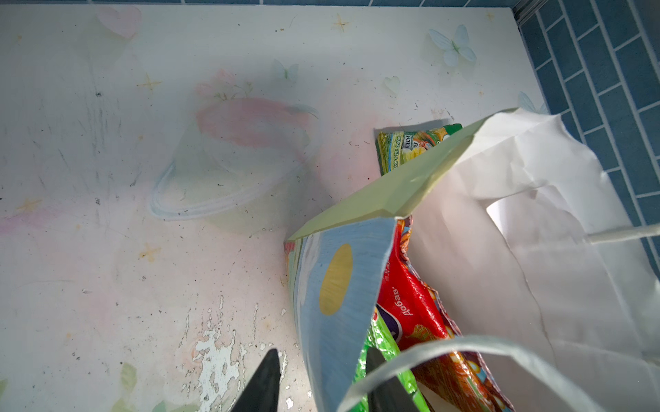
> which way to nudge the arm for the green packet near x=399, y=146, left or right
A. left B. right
B
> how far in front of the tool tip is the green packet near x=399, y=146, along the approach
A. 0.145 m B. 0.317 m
B
